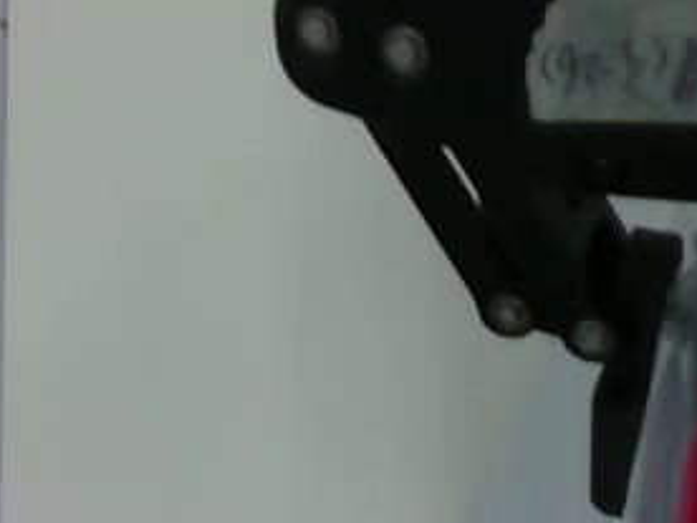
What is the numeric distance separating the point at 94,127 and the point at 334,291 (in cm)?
13.7

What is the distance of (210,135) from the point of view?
1.439 ft

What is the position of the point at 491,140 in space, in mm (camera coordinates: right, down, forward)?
(12, -10, 128)

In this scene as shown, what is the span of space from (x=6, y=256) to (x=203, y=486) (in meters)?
0.143

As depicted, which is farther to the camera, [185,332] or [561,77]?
[185,332]

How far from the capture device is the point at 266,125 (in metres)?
0.419

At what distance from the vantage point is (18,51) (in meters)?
0.532

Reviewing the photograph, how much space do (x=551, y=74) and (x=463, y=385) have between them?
0.746 feet

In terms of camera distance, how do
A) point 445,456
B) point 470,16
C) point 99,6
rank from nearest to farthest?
point 470,16
point 445,456
point 99,6

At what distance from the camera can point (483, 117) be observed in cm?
12.7

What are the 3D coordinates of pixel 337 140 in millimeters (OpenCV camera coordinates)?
(-3, -31, 396)

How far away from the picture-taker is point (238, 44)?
43.7 cm

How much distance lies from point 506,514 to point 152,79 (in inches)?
7.81

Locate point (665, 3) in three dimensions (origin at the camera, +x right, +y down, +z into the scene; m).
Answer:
(0.024, -0.019, 0.120)

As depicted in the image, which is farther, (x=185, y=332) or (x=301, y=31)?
(x=185, y=332)

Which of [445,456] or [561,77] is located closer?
[561,77]

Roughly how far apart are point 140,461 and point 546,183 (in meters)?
0.316

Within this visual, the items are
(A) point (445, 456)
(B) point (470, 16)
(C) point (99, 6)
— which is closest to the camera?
(B) point (470, 16)

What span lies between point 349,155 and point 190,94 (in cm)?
7.8

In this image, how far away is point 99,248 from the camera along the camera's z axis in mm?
469

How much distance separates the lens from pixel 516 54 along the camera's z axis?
0.406 ft

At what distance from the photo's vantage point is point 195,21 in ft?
1.495

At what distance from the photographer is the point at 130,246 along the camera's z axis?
0.456m
